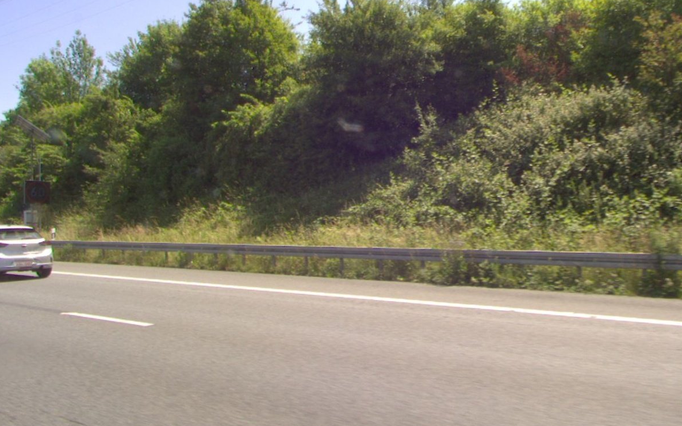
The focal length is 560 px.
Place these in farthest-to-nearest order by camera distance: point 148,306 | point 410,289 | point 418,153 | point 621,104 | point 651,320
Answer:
point 418,153 → point 621,104 → point 410,289 → point 148,306 → point 651,320

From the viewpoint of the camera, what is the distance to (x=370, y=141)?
940 inches

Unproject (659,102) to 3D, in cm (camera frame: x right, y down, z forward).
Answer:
(1045, -352, 1755)

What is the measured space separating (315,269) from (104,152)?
1789cm

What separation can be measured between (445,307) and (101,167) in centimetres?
2990

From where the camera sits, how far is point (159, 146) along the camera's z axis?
2854 cm

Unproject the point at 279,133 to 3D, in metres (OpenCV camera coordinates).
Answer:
(-2.87, -3.61, 27.30)

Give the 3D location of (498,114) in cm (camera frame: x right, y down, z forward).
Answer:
(584, -351, 2043)

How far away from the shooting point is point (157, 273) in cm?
1707

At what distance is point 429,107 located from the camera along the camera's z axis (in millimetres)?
24065

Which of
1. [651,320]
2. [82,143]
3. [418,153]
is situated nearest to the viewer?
[651,320]

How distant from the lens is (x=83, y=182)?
1381 inches

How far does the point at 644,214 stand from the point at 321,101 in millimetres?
14171

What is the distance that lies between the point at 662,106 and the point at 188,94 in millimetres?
23191

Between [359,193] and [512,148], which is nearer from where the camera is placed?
[512,148]

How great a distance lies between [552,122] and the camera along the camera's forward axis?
1822cm

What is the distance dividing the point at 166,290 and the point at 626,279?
9918mm

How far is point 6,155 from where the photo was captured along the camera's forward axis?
43007mm

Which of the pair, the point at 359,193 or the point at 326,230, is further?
the point at 359,193

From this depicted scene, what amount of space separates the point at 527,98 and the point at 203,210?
1444cm

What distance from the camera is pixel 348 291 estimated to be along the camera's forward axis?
1222 centimetres

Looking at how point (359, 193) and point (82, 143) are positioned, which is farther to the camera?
point (82, 143)

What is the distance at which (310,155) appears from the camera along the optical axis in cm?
2458
